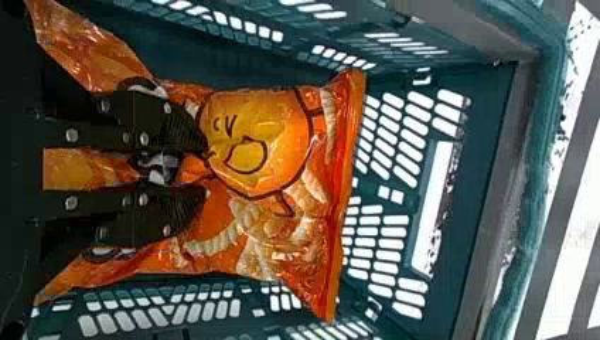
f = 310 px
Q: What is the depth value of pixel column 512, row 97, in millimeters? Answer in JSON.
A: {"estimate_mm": 164}
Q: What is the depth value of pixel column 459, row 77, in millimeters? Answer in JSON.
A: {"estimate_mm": 188}
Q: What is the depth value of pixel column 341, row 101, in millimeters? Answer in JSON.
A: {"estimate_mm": 167}
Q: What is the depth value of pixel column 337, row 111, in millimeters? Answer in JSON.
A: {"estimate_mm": 166}
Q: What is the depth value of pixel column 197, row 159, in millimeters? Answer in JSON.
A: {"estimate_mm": 170}
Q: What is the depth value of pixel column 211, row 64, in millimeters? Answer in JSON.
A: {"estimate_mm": 239}
